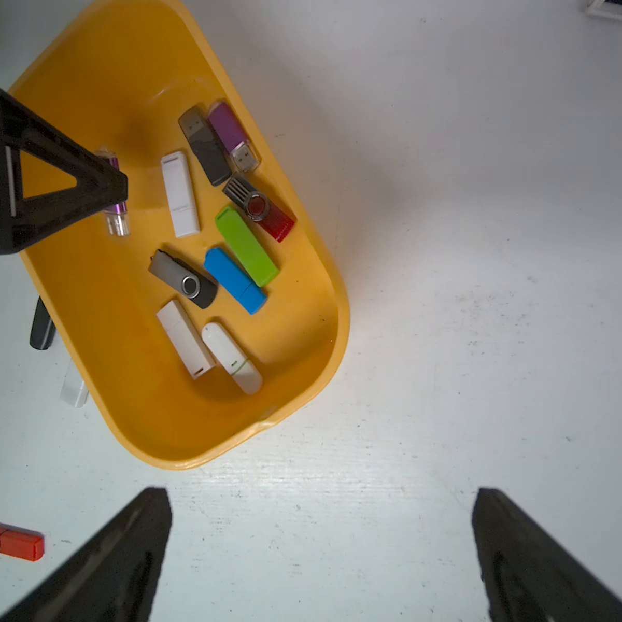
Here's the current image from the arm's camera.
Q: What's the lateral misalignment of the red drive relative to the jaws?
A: 253 mm left
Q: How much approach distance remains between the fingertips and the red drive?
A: About 118 mm
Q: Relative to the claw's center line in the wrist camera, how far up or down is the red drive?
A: 210 mm down
